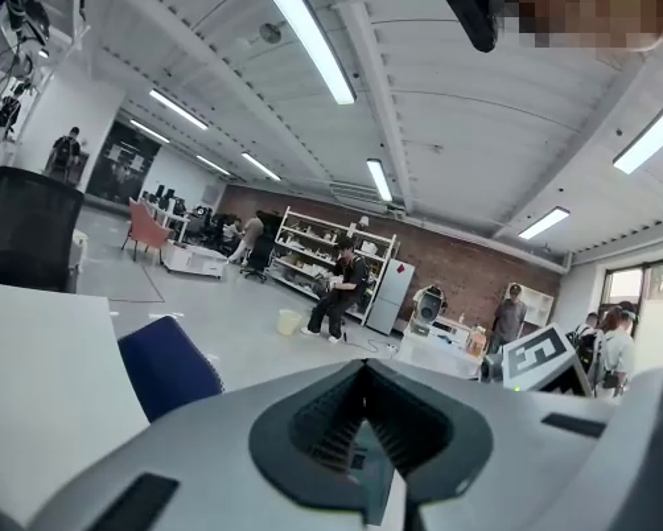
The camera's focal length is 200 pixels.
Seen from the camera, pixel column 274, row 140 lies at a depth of 11.6 ft.
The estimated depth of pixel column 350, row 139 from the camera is 8.9 ft.
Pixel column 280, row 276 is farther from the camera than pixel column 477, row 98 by 12.5 ft.
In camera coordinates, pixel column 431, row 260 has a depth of 12.9 ft.
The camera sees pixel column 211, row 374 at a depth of 1.1 ft.
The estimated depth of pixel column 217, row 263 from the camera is 11.2 ft.
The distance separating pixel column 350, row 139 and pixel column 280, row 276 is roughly 11.5 ft.
